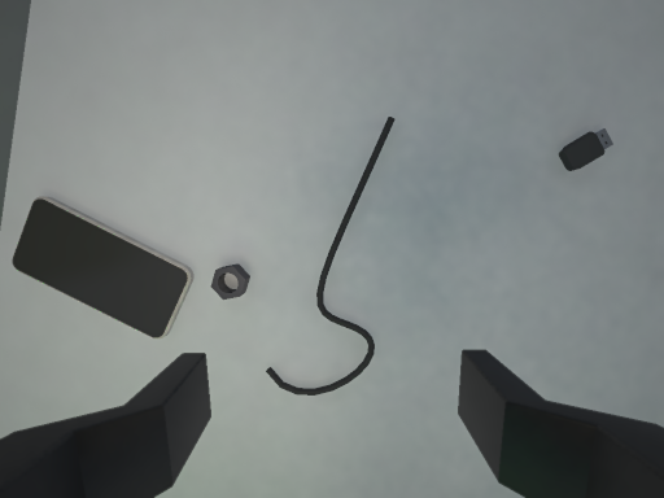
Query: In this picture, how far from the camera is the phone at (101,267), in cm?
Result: 25cm
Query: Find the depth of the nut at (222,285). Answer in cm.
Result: 25cm
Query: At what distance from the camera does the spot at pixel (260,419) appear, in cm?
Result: 27cm
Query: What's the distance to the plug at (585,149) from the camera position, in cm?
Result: 22cm
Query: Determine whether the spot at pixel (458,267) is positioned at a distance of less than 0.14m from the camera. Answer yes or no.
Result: no
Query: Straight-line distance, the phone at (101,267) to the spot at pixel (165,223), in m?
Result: 0.06m
